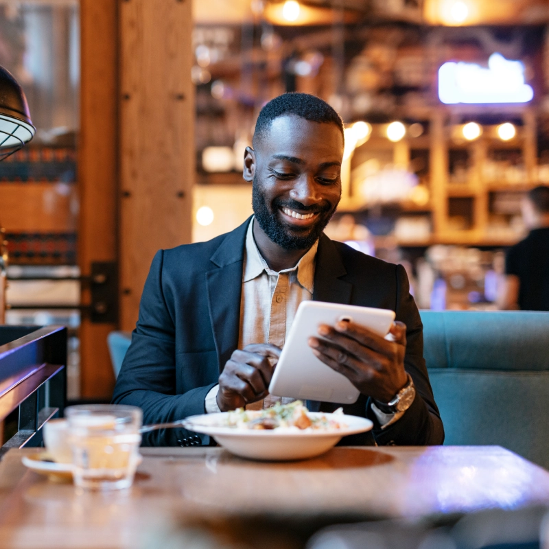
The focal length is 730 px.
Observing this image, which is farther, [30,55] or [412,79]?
[412,79]

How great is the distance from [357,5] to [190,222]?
370 centimetres

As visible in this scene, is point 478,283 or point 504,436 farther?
point 478,283

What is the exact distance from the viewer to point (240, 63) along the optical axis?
20.0ft

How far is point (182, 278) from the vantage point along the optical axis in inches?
65.6

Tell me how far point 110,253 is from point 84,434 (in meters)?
2.36

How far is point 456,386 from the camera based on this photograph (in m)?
1.92

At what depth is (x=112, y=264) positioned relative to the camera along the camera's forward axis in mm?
3145

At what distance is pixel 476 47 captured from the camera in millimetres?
6215

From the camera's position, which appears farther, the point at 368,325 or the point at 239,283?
the point at 239,283

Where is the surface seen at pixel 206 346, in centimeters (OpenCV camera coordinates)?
(-15, 16, 160)

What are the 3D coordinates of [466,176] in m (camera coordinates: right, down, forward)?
(1.65, -0.84, 6.28)

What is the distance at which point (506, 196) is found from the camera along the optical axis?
6.32m

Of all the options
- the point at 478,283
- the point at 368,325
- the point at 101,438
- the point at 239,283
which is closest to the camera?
the point at 101,438

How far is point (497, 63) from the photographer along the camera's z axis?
6.17m

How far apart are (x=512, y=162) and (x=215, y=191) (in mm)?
2616

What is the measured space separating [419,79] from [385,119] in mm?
520

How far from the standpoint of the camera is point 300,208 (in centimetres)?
158

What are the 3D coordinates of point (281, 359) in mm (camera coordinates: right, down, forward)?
(11, 131, 1120)

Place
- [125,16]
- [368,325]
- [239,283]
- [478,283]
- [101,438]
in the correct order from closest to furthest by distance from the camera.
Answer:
[101,438] → [368,325] → [239,283] → [125,16] → [478,283]

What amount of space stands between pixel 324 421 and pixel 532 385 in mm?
982

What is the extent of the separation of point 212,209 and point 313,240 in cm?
493

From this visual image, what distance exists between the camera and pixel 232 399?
1.24m
